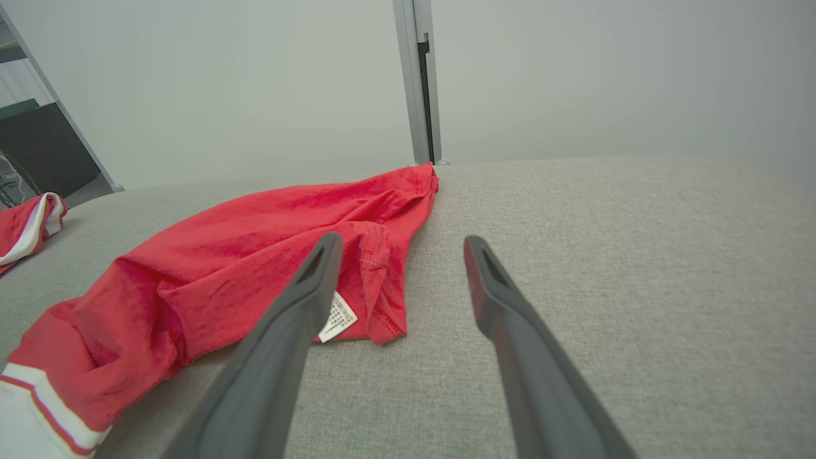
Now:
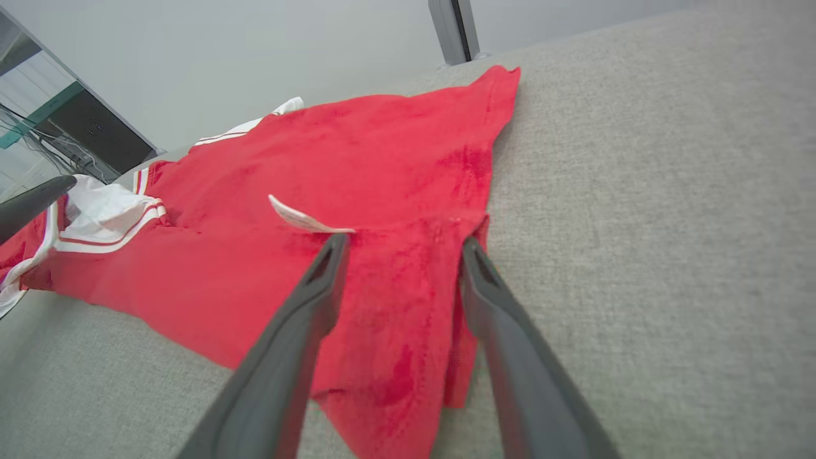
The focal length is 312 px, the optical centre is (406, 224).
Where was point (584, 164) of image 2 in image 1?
[521, 232]
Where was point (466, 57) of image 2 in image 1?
[431, 161]
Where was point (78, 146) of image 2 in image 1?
[9, 163]
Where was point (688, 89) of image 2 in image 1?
[576, 201]
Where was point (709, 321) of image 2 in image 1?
[584, 307]
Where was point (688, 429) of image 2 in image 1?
[576, 353]
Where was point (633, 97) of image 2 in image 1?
[547, 201]
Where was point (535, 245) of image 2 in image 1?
hidden
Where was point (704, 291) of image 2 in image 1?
[581, 294]
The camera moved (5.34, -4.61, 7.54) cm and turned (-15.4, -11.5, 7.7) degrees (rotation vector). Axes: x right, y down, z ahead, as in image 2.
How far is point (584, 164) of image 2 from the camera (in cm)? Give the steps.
Same point in image 1: (521, 232)
Lens distortion: small
With the camera's turn undone = (521, 232) rotated by (15.4, 11.5, -7.7) degrees = (599, 120)
Parallax in y = 120 − 164 = -44 px
Pixels from centre = 120 − 224 = -104 px
Depth = (focal length × move down − pixels from centre × move ahead) / parallax = (312 × (-4.61) − (-104) × 7.54) / (-44) = (-1438.32 − (-784.16)) / (-44) = -654.16 / (-44) = 14.9 cm
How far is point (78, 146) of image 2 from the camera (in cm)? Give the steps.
Same point in image 1: (9, 163)
Lens distortion: too large to triangulate
Depth ≈ 151.8 cm
